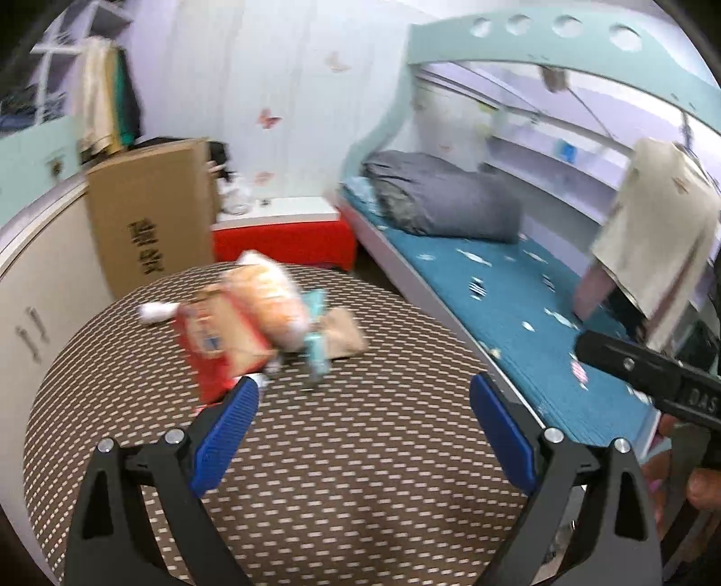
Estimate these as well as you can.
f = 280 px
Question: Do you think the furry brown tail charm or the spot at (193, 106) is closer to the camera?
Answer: not visible

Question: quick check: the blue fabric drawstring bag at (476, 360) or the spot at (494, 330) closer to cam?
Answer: no blue fabric drawstring bag visible

Question: Distance of the teal wrapper from camera < 0.1 metres? (yes/no)
Answer: no

Question: Compute the depth of the cardboard box in camera coordinates. Round it.
Answer: about 0.69 metres

Question: So how far away from us is the grey duvet in this picture? Round it.
Answer: about 1.23 metres

Question: What depth would a depth sensor at the camera report for the round brown dotted table at (343, 473)? Round it.
Answer: about 0.19 metres

